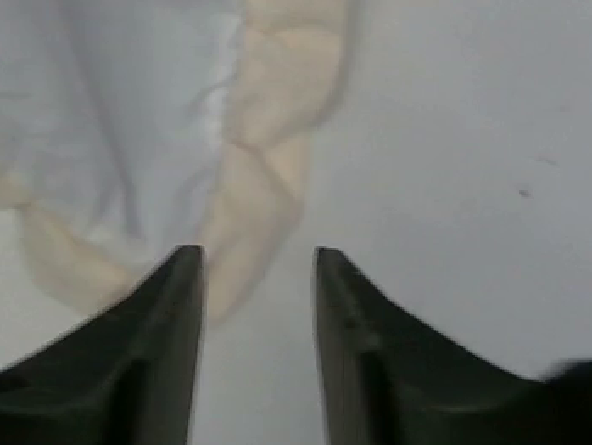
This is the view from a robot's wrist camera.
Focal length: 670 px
[request] Tell me how far into the scene the frill at pixel <287, 50> sits, measured from the camera. Report lengths in cm.
[reply] 26.2
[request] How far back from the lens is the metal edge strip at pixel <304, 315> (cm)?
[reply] not in view
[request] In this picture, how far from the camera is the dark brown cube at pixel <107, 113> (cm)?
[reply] dark brown cube not visible
